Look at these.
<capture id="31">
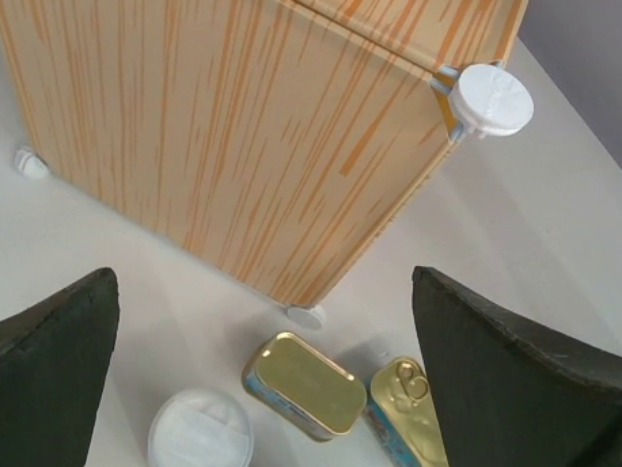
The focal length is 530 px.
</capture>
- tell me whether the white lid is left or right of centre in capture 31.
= left
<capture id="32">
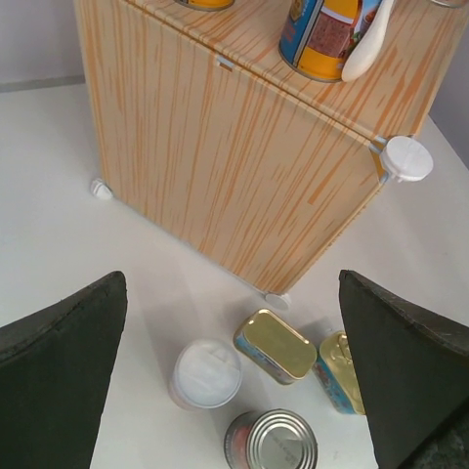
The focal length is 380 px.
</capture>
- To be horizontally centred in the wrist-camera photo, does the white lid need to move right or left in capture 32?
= left
